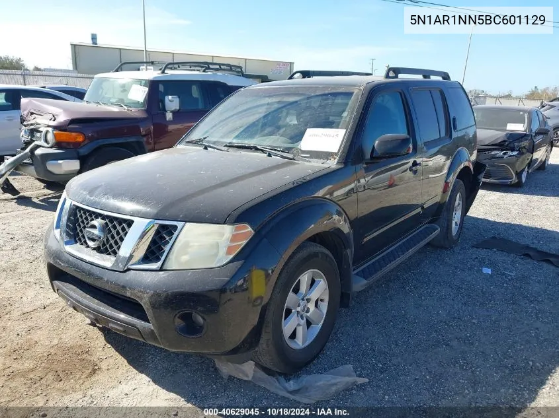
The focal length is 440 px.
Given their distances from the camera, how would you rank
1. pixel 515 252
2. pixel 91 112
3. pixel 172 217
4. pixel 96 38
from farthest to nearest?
pixel 96 38, pixel 91 112, pixel 515 252, pixel 172 217

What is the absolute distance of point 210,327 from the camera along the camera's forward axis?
231 centimetres

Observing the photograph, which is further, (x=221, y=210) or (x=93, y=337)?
(x=93, y=337)

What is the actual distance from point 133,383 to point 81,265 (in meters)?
0.84

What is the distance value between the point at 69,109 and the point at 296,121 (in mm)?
4161

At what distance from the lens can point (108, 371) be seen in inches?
114

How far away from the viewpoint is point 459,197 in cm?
539

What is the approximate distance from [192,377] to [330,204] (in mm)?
1446

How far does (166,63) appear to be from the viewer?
8.08 m

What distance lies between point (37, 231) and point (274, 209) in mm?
4099

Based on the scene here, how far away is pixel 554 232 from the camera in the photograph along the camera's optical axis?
6.08m

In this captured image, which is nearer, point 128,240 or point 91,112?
point 128,240

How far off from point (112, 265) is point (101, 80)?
6.20m

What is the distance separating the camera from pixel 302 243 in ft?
8.92

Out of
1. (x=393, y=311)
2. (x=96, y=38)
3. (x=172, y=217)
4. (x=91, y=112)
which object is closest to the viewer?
(x=172, y=217)

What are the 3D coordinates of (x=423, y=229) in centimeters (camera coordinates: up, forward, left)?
(-21, 459, -151)

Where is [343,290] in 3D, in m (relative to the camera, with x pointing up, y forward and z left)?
(-0.60, 3.21, -0.47)

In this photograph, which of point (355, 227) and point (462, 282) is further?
point (462, 282)

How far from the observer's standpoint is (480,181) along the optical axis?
5.73m

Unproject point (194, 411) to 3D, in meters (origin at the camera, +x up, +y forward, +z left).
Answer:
(-1.18, 2.57, 0.50)

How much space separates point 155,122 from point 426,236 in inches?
177

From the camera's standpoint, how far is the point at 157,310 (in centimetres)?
230

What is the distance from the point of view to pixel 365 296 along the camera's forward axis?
13.3 ft
